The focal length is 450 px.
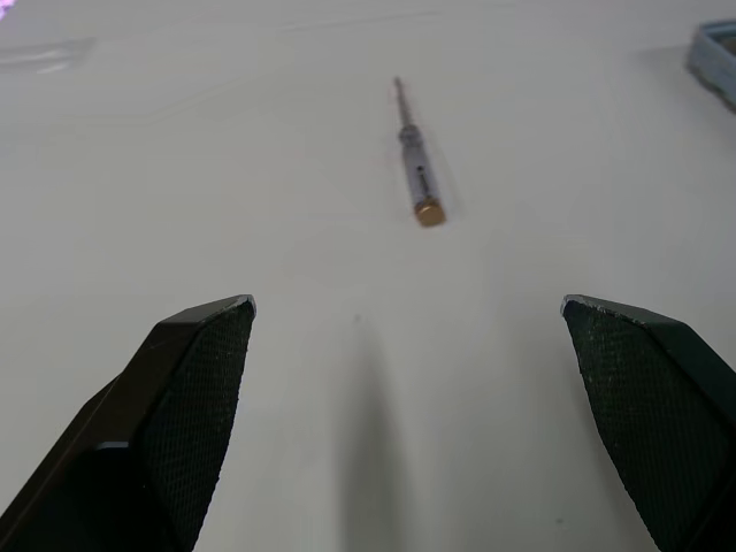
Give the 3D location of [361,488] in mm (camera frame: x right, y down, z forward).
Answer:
(-2, 67, 142)

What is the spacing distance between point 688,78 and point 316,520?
32.5 centimetres

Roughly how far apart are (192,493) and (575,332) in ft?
0.260

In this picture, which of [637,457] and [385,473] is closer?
[637,457]

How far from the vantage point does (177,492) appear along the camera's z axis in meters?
0.063

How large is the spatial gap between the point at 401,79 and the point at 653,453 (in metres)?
0.272

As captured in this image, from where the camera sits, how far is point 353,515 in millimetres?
137

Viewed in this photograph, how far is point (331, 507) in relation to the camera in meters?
0.138

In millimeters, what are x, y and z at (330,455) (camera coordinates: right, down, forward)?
(-13, 59, 148)

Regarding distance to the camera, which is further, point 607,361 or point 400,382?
point 400,382

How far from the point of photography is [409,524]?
0.445ft

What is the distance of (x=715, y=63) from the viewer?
270 millimetres

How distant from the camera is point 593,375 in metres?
0.089

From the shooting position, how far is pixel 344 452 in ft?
0.488

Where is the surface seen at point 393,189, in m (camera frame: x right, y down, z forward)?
(0.012, -0.043, 0.227)

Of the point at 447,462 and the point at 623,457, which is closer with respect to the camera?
the point at 623,457

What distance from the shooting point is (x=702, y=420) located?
0.060m

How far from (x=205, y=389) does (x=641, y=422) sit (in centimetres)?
7.1

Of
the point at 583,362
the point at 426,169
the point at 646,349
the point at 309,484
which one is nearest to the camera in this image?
the point at 646,349

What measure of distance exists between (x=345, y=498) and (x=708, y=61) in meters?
0.324

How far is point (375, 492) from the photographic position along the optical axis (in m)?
0.142

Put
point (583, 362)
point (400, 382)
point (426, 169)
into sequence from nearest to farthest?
point (583, 362) < point (400, 382) < point (426, 169)

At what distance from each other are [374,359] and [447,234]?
0.072 metres
